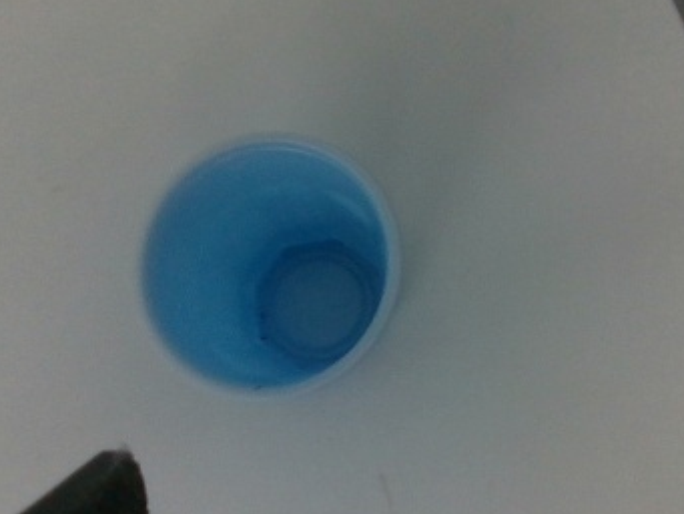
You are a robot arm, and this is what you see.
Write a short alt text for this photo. A blue cup with a pale rim stands on a plain light grey surface, seen from above.
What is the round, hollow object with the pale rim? It is a blue cup seen from above.
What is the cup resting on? a plain pale grey surface
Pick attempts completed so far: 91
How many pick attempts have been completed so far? 91 pick attempts
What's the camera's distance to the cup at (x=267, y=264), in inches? 12.1 inches
